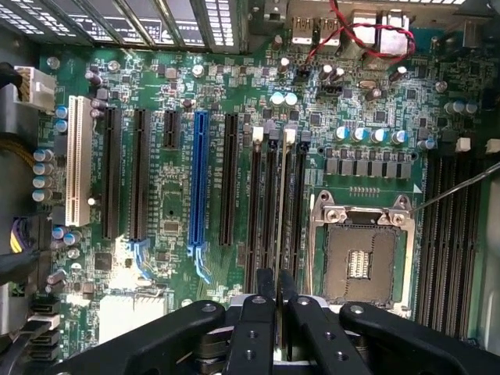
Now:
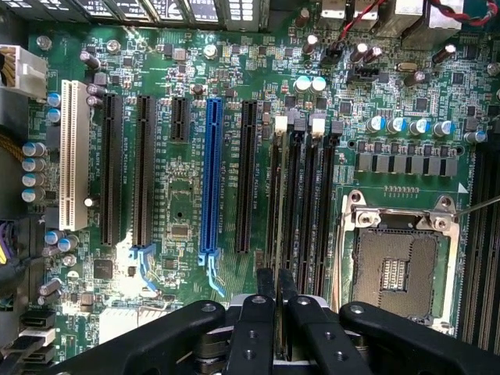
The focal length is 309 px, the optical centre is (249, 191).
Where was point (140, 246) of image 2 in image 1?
[136, 240]
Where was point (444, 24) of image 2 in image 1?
[393, 51]
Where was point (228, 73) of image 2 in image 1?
[213, 89]
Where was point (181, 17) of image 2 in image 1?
[172, 41]
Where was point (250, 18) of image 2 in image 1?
[231, 44]
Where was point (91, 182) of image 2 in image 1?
[93, 184]
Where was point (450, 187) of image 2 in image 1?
[406, 188]
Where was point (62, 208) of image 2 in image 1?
[68, 206]
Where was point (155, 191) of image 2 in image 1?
[150, 192]
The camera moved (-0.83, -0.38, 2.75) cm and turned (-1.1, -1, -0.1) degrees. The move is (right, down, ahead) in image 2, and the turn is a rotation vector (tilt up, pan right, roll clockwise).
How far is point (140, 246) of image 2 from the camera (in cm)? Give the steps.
In image 1: (136, 240)
Lens distortion: small
With the camera's turn undone = (136, 240) rotated by (1.1, 1, 0.1) degrees = (142, 233)
Disparity in y = 233 − 246 = -13 px
Pixels from centre = 233 − 191 = 42 px
Depth = (focal length × move down − pixels from centre × move ahead) ÷ disparity = (309 × (-0.38) − 42 × 2.75) ÷ (-13) = (-117.42 − 115.5) ÷ (-13) = -232.92 ÷ (-13) = 17.9 cm
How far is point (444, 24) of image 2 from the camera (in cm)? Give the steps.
In image 1: (393, 51)
Lens distortion: small
With the camera's turn undone = (393, 51) rotated by (1.1, 1, 0.1) degrees = (401, 43)
Disparity in x = 401 − 444 = -43 px
Pixels from centre = 401 − 249 = 152 px
Depth = (focal length × move right − pixels from centre × move ahead) ÷ disparity = (309 × (-0.83) − 152 × 2.75) ÷ (-43) = (-256.47 − 418) ÷ (-43) = -674.47 ÷ (-43) = 15.7 cm
